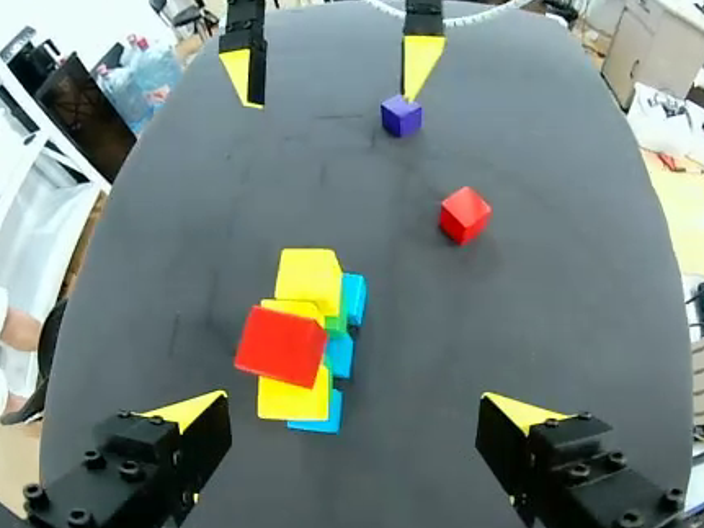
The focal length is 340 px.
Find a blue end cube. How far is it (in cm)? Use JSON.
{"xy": [330, 427], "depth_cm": 21.2}
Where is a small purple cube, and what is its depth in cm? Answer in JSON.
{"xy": [399, 116], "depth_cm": 31.2}
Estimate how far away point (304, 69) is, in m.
0.42
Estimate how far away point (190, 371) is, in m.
0.27
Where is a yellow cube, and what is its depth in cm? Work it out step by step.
Position in the image: (309, 272)
Opposite edges: (279, 279), (341, 282)
Apparent size = √((341 − 279)² + (282 − 279)²) = 62 px
Actual size ≈ 3.5 cm
Distance from the camera = focal length × actual size / apparent size = 340 × 3.5 / 62 = 19.2 cm
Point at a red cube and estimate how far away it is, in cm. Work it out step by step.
Position in the image: (464, 211)
Opposite edges: (446, 198), (479, 230)
Apparent size = √((479 − 446)² + (230 − 198)²) = 46 px
Actual size ≈ 3.7 cm
Distance from the camera = focal length × actual size / apparent size = 340 × 3.7 / 46 = 27.3 cm
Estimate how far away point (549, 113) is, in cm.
33.7
